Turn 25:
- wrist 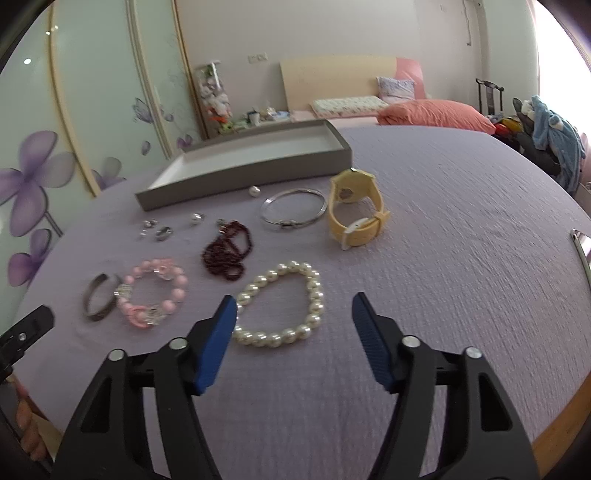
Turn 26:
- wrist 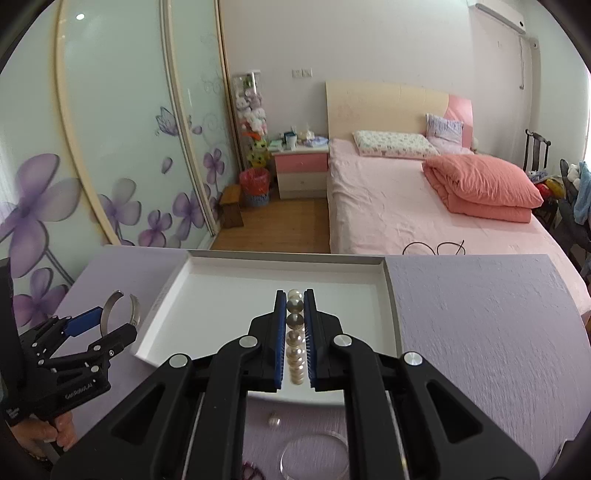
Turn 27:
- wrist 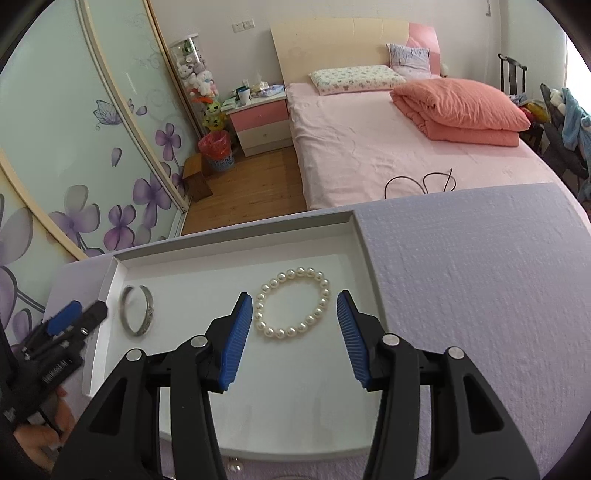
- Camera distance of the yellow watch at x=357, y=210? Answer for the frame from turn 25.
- 22.4 centimeters
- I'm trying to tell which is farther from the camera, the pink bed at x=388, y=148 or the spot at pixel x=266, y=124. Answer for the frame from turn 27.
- the spot at pixel x=266, y=124
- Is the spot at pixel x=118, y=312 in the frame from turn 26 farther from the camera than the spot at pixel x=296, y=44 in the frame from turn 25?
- no
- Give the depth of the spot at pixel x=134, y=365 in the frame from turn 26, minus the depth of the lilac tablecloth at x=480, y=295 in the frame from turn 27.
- 6.1 centimeters
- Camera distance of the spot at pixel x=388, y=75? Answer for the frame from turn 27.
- 122.7 centimeters
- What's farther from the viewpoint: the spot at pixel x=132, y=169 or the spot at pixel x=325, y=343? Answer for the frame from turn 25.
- the spot at pixel x=132, y=169
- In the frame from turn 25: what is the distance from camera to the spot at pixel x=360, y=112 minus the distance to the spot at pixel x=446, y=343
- 150.0 centimeters
